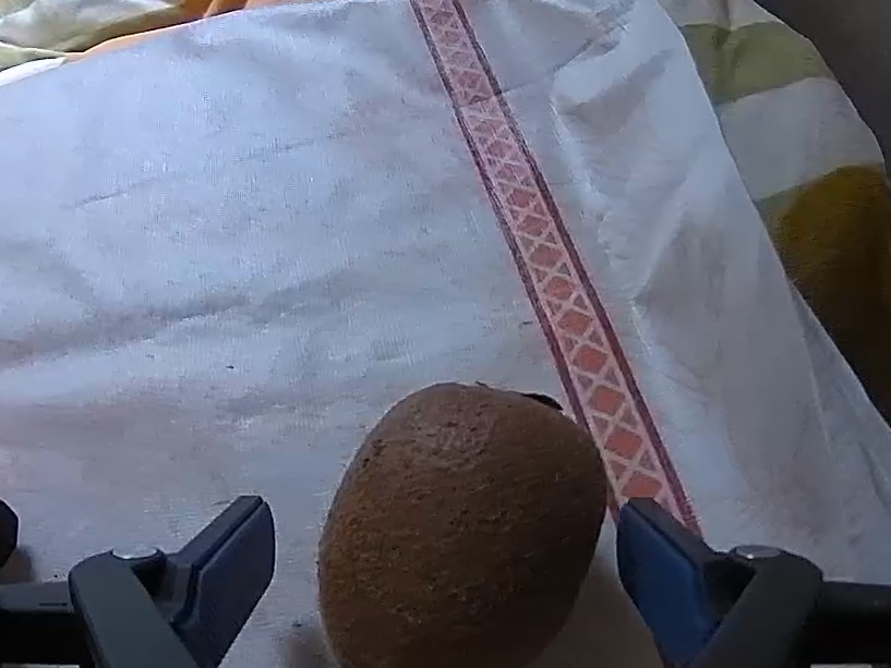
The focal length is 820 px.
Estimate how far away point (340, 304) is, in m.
0.219
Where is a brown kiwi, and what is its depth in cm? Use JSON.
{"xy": [467, 513], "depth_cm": 13.2}
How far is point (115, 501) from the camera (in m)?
0.185
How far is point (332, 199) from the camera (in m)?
0.247
